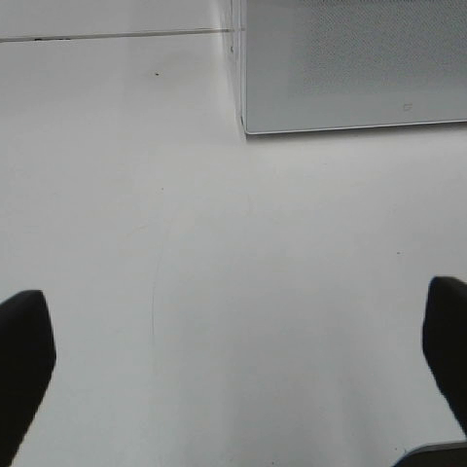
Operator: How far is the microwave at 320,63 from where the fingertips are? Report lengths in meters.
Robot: 0.407m.
